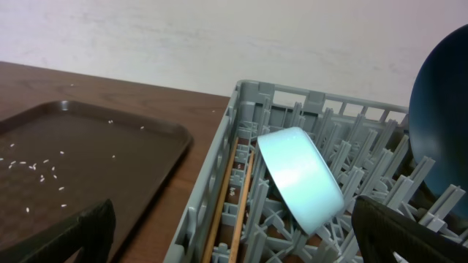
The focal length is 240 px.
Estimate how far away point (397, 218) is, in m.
0.07
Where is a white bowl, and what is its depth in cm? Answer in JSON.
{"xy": [308, 186], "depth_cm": 21.4}
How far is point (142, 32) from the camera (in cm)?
56.4
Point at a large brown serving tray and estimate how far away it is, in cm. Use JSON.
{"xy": [118, 160], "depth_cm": 35.6}
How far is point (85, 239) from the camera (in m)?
0.08
